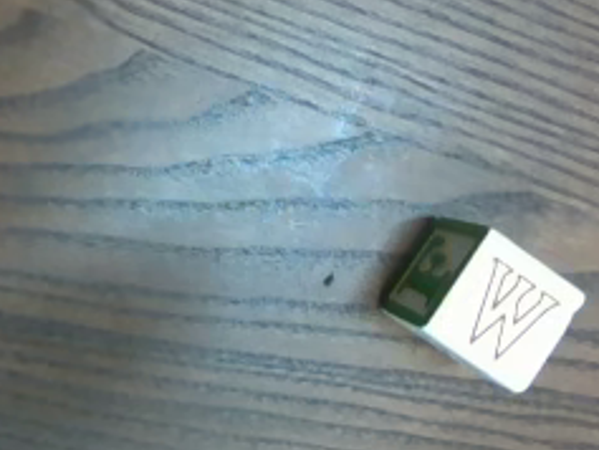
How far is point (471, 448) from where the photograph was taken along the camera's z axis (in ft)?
0.804

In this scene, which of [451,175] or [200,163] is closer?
[200,163]

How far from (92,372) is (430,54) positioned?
0.125 metres

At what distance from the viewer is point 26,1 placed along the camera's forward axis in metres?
0.200

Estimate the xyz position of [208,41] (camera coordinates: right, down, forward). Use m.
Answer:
(-0.024, -0.048, 0.215)

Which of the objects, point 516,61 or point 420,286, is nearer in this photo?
point 420,286

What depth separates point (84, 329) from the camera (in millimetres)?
211

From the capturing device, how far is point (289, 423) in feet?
0.751

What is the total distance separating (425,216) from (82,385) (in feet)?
0.341

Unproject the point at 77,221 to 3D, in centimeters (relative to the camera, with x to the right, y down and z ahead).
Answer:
(-5.8, -0.1, 20.8)

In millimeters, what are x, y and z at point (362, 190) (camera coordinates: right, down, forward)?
(16, -9, 230)

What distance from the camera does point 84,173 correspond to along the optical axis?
0.208 m

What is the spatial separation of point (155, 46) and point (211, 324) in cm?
7.5

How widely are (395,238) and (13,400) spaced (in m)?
0.112

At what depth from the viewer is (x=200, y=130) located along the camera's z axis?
216 millimetres

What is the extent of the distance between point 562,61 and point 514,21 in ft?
0.059

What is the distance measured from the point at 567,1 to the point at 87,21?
132mm

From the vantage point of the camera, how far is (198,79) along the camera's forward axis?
215mm

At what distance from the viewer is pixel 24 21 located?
0.657ft

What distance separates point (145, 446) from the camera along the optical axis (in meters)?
0.218
